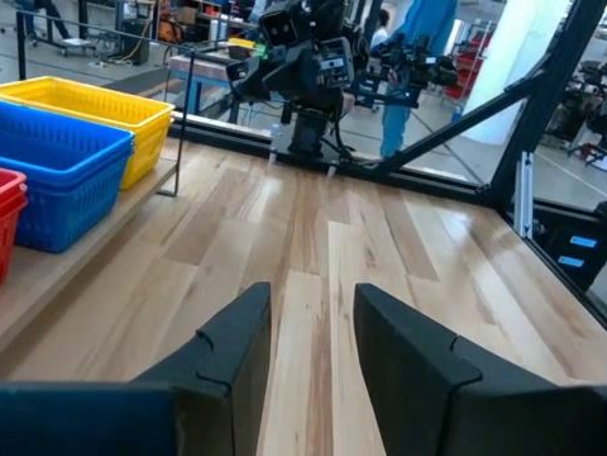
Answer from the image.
Can you tell me which is farther away, the point at (562, 132) or the point at (62, 347)?
A: the point at (562, 132)
B: the point at (62, 347)

A

How much distance lies between the point at (91, 169) and the point at (33, 114), point to point?
A: 5.3 cm
B: 18.0 cm
C: 7.9 cm
D: 12.0 cm

D

Is the separation between the point at (91, 169) and the camera under 66 cm?
A: Yes
B: No

A

I want to know how far the point at (421, 297) is from the point at (301, 398).
A: 20.8 cm
B: 37.4 cm
C: 11.6 cm

A

What's the front-to-back distance from the point at (301, 398) to the point at (38, 98), relative to the camera?
A: 29.9 cm
B: 6.9 cm
C: 62.0 cm
D: 14.4 cm

D

